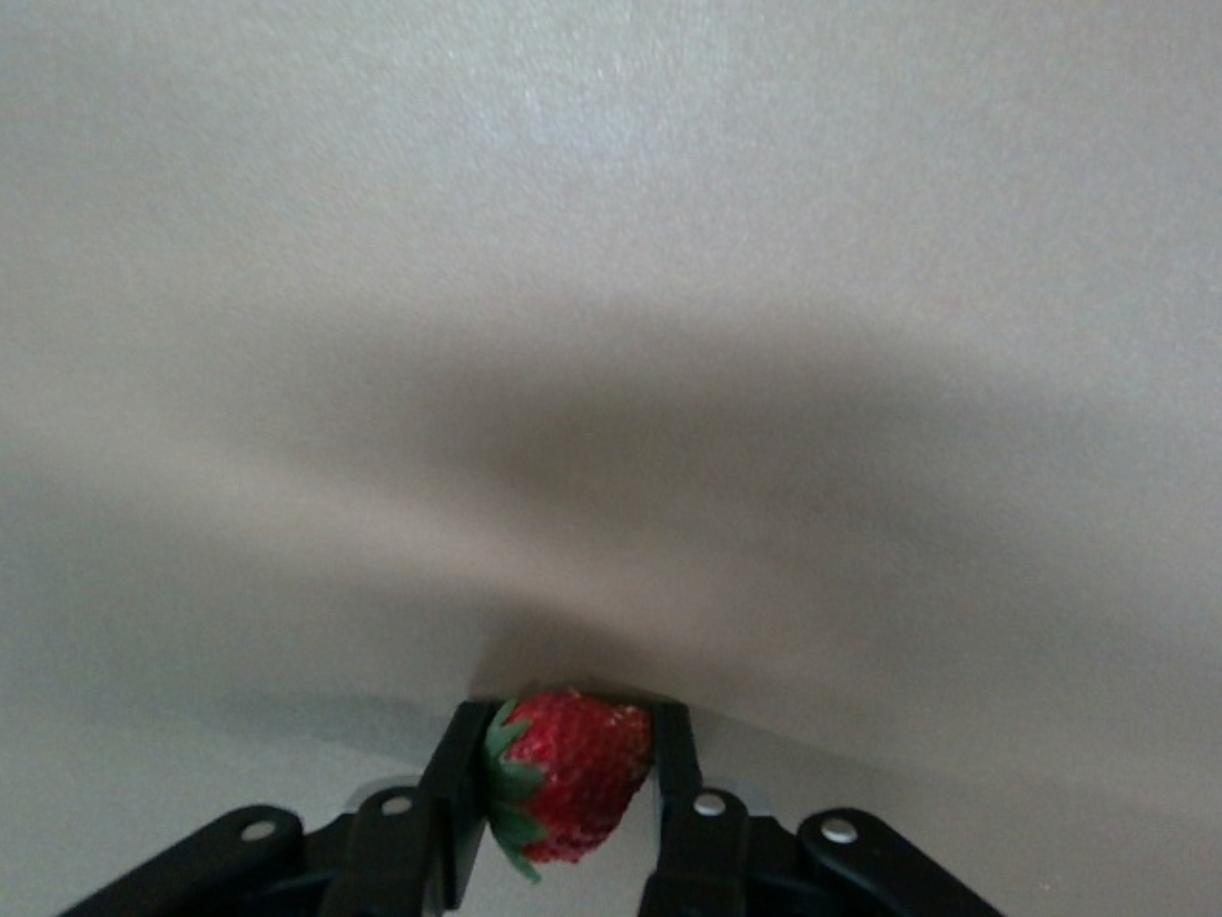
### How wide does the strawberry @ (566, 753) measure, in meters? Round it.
0.03m

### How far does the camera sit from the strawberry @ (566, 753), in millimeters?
133mm

